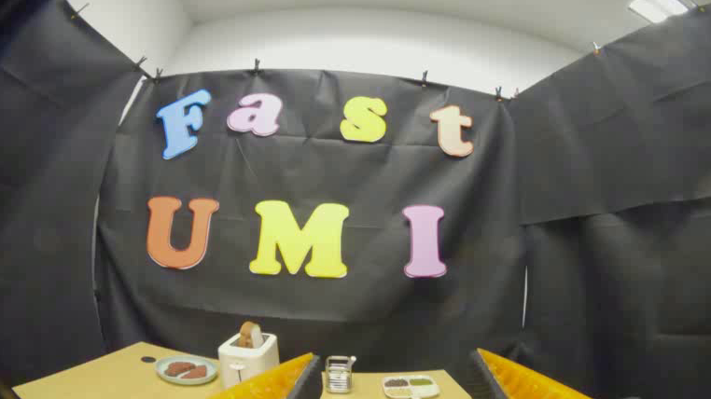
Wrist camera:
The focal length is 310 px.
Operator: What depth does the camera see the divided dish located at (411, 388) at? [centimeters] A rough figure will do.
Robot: About 68 centimeters
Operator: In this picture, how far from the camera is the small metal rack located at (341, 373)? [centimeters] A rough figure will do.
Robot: About 73 centimeters
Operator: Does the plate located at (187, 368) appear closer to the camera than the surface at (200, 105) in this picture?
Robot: Yes
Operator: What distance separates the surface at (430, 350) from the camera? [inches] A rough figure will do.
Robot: About 38 inches
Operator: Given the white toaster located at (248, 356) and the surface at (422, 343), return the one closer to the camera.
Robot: The white toaster located at (248, 356)
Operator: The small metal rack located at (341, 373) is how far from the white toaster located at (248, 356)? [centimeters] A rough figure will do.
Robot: About 28 centimeters
